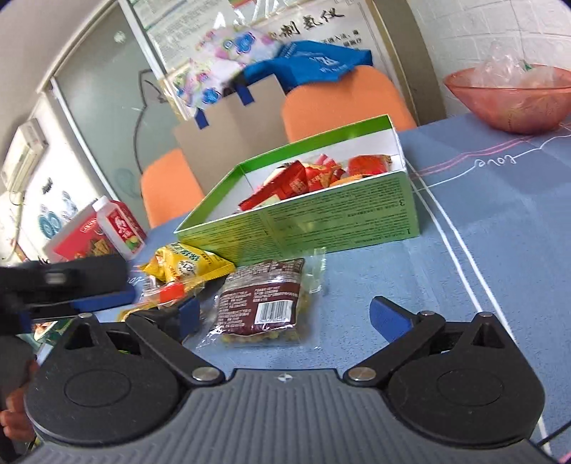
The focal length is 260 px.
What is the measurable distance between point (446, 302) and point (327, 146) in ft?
0.99

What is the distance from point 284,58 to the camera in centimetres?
65.4

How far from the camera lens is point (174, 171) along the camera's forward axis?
3.155ft

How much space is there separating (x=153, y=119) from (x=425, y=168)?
47.74 inches

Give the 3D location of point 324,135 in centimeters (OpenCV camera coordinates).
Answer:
(5.7, -14.5, 38.3)

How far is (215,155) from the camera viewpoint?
0.86 m

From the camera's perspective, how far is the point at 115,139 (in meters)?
1.15

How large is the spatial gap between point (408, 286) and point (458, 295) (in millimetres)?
41

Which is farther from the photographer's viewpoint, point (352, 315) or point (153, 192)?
point (153, 192)

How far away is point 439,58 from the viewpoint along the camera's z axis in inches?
26.61

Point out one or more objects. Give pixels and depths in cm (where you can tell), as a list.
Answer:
- green box (321, 221): 23.6 cm
- brown snack packet (264, 303): 20.0 cm
- pink bowl (514, 100)
- yellow bag (188, 266): 27.3 cm

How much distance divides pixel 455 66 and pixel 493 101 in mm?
589

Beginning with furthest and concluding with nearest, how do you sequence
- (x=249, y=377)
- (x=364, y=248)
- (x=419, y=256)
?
(x=364, y=248), (x=419, y=256), (x=249, y=377)

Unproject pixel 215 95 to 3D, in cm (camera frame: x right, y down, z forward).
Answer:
(-22.8, -43.6, 75.7)

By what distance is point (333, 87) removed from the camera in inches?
25.41

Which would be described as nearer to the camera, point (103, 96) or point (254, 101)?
point (254, 101)

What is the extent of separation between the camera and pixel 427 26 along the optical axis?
0.62 metres

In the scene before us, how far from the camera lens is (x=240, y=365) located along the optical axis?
0.619 feet
